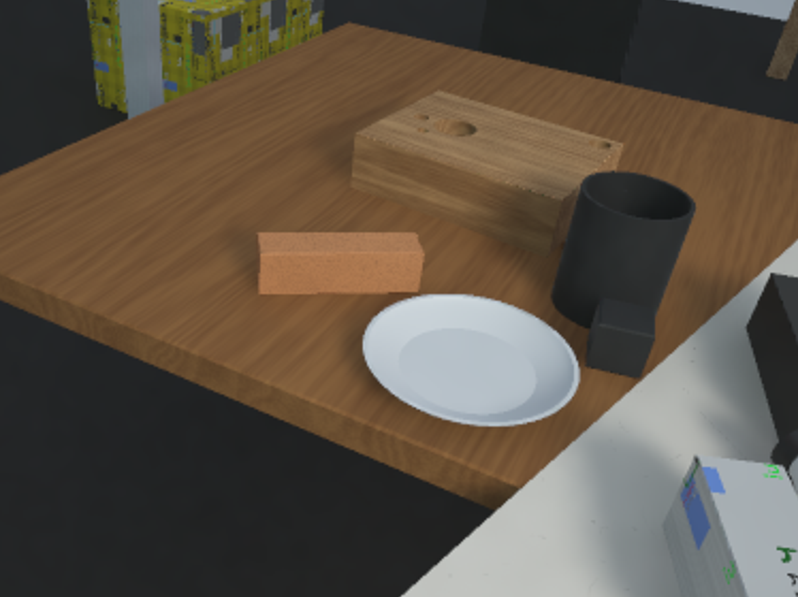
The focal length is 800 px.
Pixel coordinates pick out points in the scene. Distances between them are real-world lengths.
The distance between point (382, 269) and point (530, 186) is 15.8 centimetres.
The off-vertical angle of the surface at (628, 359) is 0°.
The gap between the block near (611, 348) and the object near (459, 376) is 1.4 centimetres.
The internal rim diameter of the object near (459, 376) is 13.7 centimetres.
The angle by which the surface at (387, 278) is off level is 90°.
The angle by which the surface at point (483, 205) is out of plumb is 0°.
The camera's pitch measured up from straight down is 57°.
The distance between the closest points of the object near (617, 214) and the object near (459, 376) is 4.2 centimetres.
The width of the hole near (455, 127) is 4.1 centimetres.
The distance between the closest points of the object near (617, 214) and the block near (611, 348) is 1.2 centimetres.
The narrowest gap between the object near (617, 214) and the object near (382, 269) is 10.5 centimetres.
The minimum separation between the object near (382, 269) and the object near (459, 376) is 2.8 centimetres.
